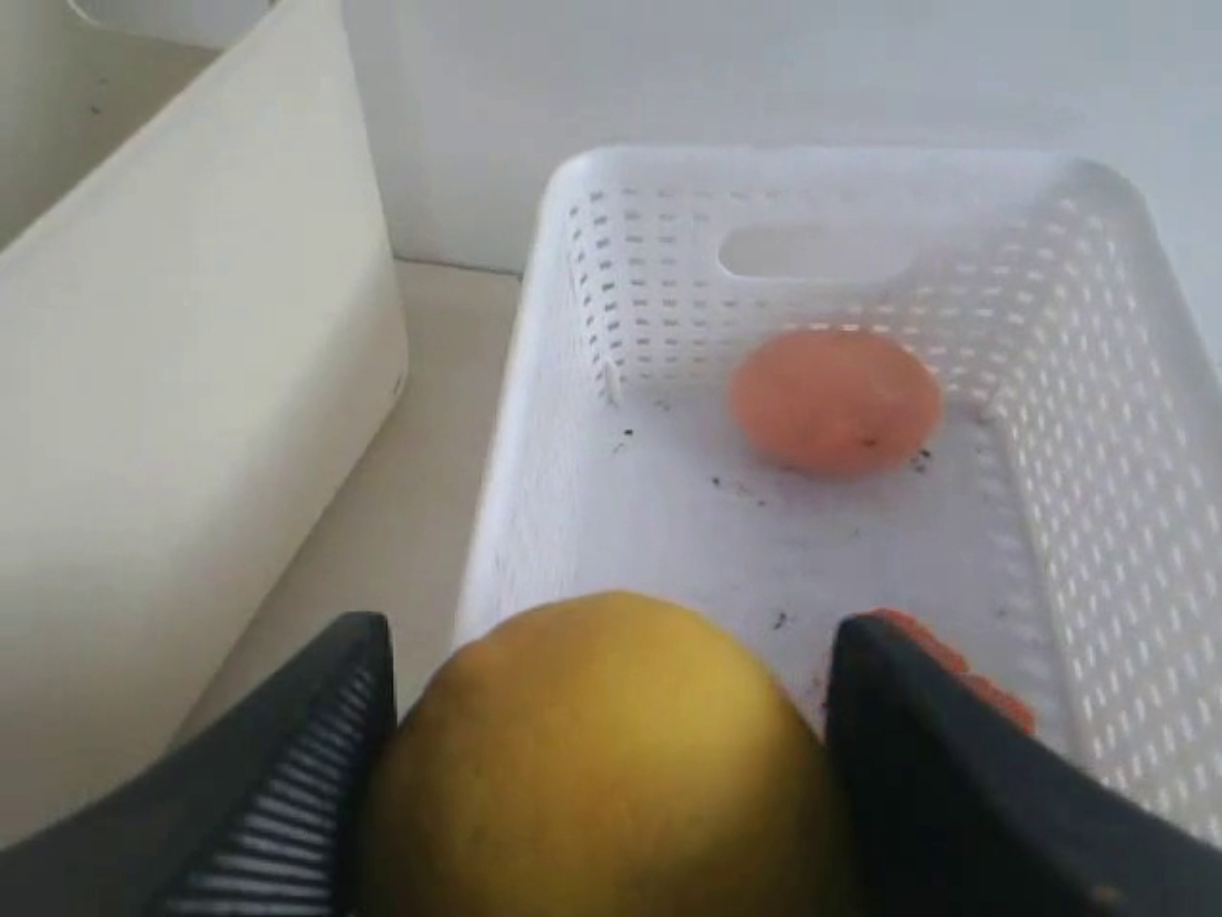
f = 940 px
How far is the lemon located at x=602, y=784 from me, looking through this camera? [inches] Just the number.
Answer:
3.3
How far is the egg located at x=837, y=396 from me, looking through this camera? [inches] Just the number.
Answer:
10.5
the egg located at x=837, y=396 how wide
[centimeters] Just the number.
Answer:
6.1
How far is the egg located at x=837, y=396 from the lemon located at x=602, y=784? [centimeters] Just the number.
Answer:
19.8
